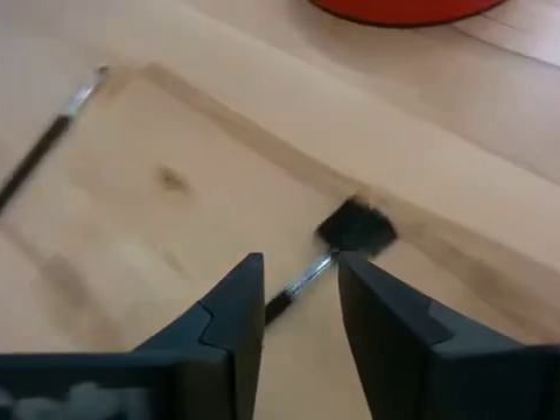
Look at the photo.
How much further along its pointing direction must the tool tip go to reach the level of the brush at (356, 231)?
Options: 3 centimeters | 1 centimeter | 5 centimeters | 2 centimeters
5 centimeters
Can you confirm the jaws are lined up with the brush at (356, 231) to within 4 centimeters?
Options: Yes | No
Yes
